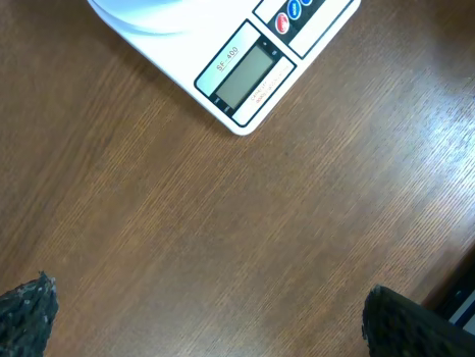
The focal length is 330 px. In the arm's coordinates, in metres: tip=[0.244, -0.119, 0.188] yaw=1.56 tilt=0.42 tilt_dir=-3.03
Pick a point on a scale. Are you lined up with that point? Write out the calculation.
Scale: pixel (233, 47)
Spot straight below the gripper: (226, 213)
Error right in the image ≈ 0.006 m
Error up in the image ≈ 0.136 m
Image right, in the arm's axes = (cos(yaw), sin(yaw)) = (cos(1.56), sin(1.56)) = (0.011, 1.000)
Image up, in the arm's axes = (-sin(yaw), cos(yaw)) = (-1.000, 0.011)
Move = error right × image right + error up × image up = 0.006 × (0.011, 1.000) + 0.136 × (-1.000, 0.011) = (-0.136, 0.007) m
Goal = tip + move = (0.244, -0.119) + (-0.136, 0.007) = (0.108, -0.112) m
Length of the move = √((-0.136)² + 0.007²) = 0.136 m
Lined up (within 0.02 m)? 0.136 ≥ 0.02, so no
